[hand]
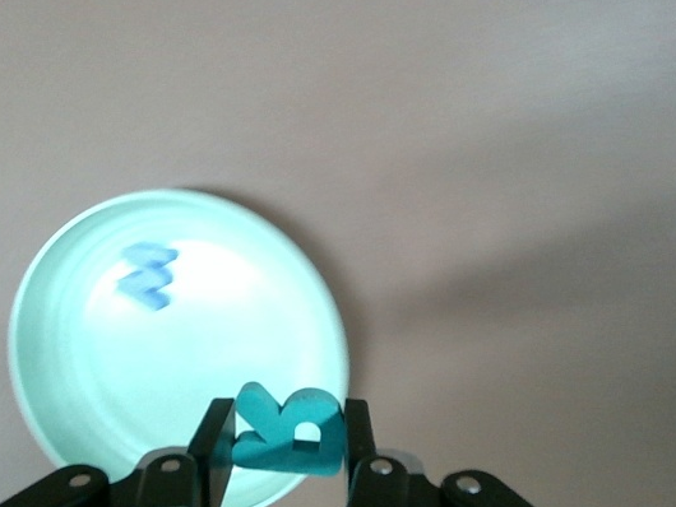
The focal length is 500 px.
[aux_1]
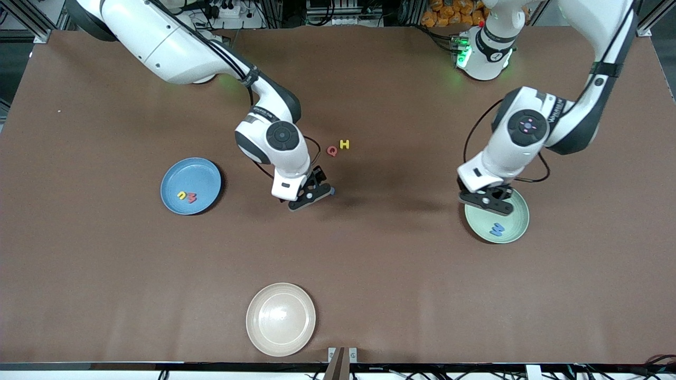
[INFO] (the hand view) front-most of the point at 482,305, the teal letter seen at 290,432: The teal letter seen at 290,432
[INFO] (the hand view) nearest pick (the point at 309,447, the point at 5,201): The point at 309,447
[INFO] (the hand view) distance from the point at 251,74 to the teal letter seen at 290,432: 20.5 centimeters
